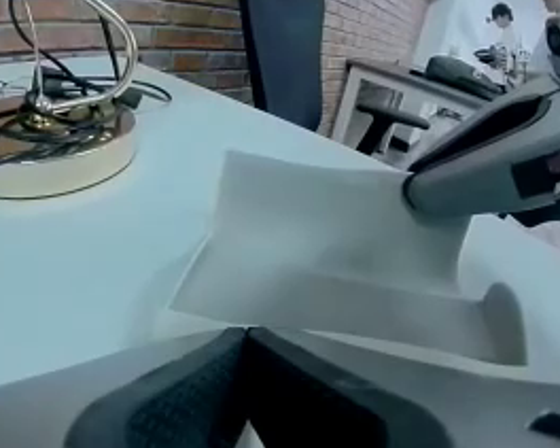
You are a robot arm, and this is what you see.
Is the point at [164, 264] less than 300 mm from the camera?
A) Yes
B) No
A) Yes
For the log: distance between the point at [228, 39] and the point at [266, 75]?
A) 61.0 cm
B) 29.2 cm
B) 29.2 cm
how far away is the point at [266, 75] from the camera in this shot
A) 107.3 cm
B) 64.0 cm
B) 64.0 cm
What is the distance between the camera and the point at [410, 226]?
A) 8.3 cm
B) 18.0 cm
B) 18.0 cm
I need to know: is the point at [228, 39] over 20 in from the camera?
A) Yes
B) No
A) Yes
